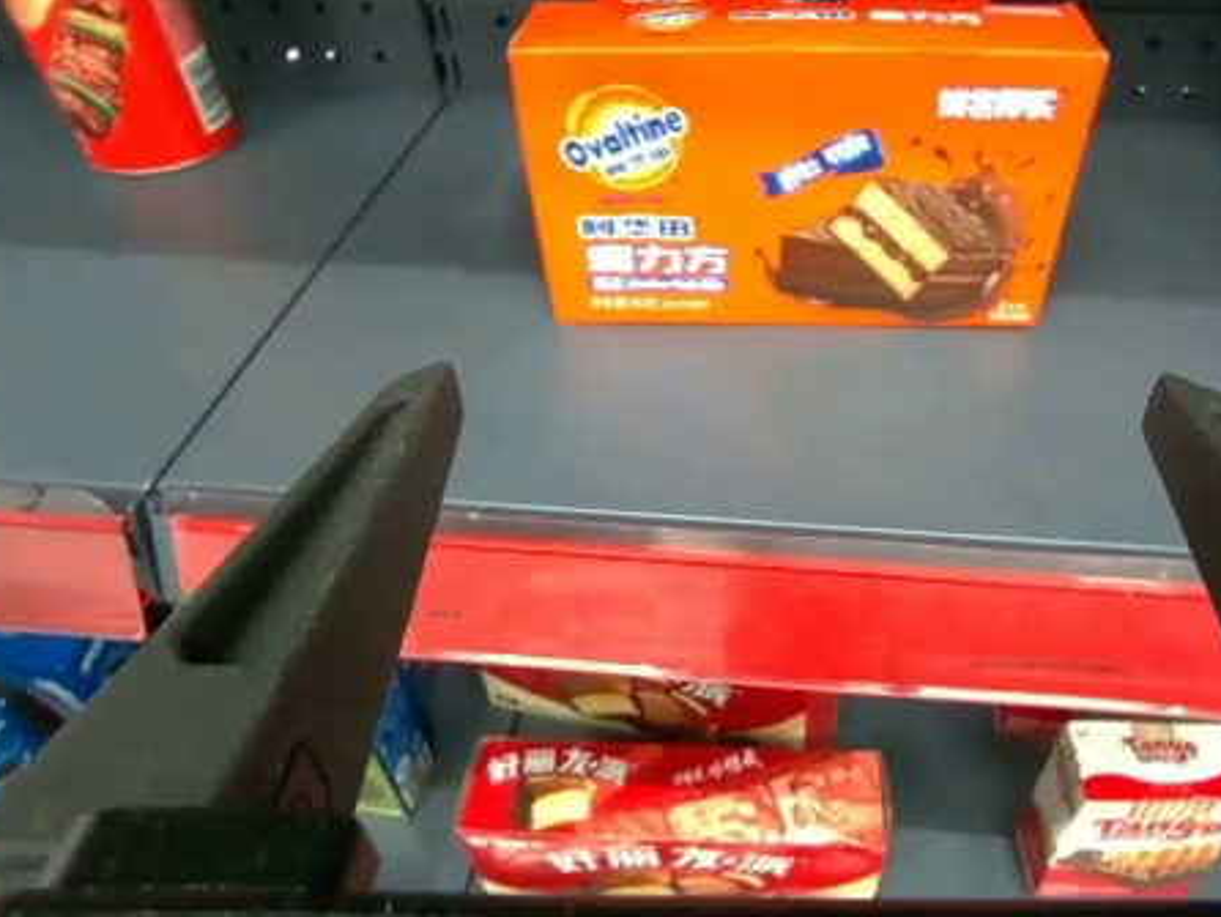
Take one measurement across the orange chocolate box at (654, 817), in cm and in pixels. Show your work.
Actual span ≈ 23.8 cm
Endpoints: (458, 816), (888, 820)
Span in the image = √((888 - 458)² + (820 - 816)²) = 430 px
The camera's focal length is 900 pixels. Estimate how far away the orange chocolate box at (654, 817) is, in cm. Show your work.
Depth = focal length · actual span / span in the image = 900 · 23.8 / 430 = 49.8 cm
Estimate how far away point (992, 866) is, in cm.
58.4
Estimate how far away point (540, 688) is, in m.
0.615
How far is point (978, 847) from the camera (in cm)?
59.1
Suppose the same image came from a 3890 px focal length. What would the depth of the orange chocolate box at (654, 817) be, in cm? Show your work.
Depth = focal length · actual span / span in the image = 3890 · 23.8 / 430 = 215.3 cm
